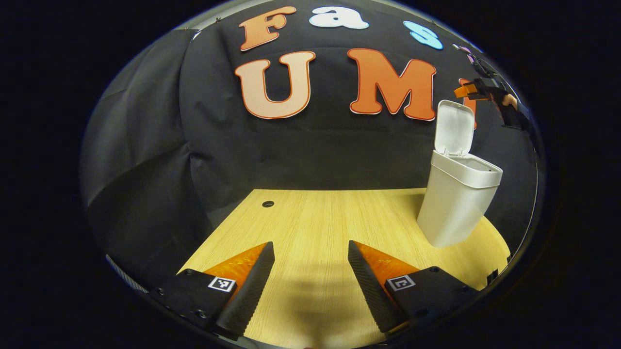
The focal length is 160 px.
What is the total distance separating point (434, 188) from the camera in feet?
1.18

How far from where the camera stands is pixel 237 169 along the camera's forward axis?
25.24 inches

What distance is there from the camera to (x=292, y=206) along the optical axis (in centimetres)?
60.6

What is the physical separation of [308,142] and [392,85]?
16.15 inches

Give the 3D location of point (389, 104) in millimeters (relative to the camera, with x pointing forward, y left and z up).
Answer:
(454, -286, 303)

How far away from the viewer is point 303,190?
0.71m

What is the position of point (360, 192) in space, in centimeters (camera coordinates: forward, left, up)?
(68.4, -22.8, -7.3)

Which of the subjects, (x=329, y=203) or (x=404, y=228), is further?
(x=329, y=203)

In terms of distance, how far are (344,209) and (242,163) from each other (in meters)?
0.48

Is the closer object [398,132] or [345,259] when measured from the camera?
[345,259]

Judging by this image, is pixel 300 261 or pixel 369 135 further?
pixel 369 135

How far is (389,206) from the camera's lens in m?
0.56

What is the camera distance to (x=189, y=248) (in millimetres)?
456

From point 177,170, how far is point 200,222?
284 mm

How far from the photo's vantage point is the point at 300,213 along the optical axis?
1.838 feet

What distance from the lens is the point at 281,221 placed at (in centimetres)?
52.0

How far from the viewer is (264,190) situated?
72.9cm

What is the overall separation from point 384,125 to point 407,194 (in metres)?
0.38

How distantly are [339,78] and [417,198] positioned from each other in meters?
0.65

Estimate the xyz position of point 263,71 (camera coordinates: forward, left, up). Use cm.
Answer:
(42.0, 17.0, 44.1)

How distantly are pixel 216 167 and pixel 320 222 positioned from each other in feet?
1.62
